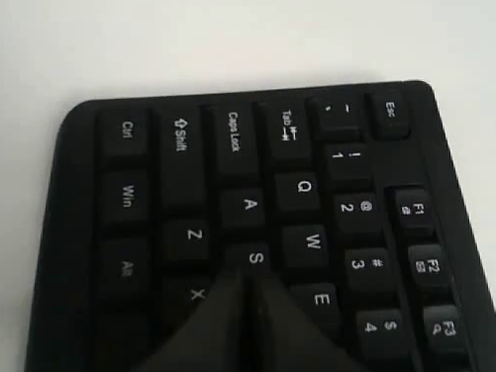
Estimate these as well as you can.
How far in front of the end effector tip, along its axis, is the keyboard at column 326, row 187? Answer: About 2.0 inches, forward only.
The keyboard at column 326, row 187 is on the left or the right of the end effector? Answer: My answer: right.
